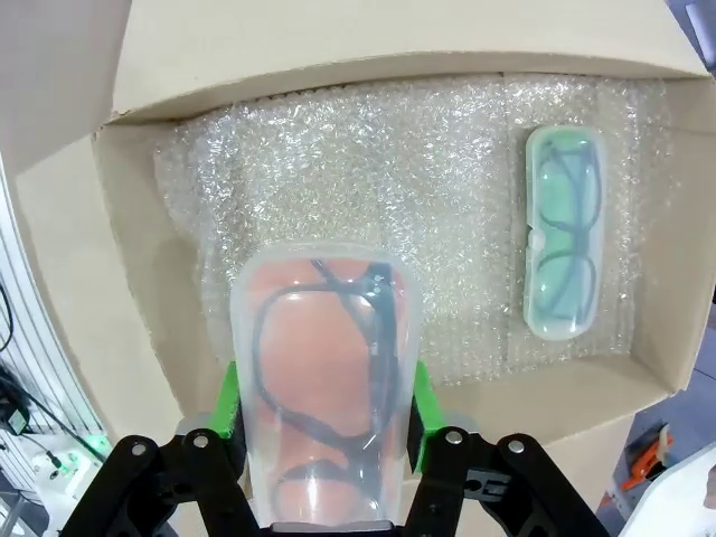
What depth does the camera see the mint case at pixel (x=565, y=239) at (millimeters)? Approximately 267 millimeters.
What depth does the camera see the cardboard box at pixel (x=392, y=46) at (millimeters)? Approximately 157 millimeters.
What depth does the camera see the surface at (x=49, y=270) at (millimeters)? Approximately 213 millimeters.
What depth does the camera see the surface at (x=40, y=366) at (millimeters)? Approximately 485 millimeters.
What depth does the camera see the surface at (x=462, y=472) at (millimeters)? Approximately 86 millimeters.
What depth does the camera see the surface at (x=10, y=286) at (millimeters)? Approximately 431 millimeters.
